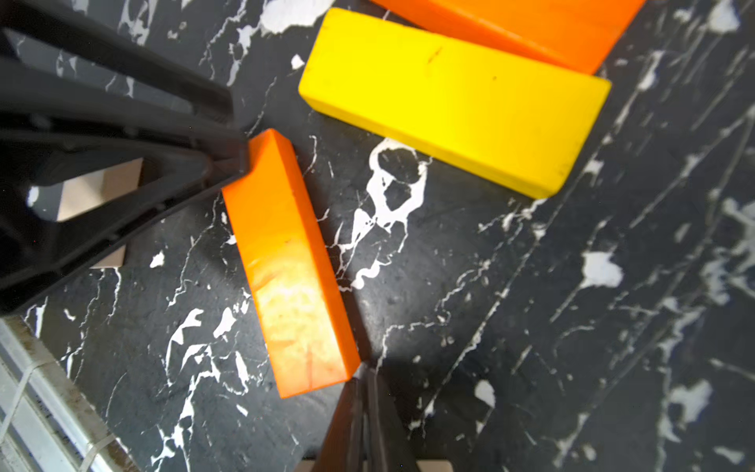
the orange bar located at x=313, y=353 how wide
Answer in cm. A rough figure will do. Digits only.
3
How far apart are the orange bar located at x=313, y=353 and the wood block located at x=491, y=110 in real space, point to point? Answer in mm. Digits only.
92
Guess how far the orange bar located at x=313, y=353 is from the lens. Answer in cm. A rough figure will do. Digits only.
9
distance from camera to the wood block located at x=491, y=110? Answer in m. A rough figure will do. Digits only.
0.08
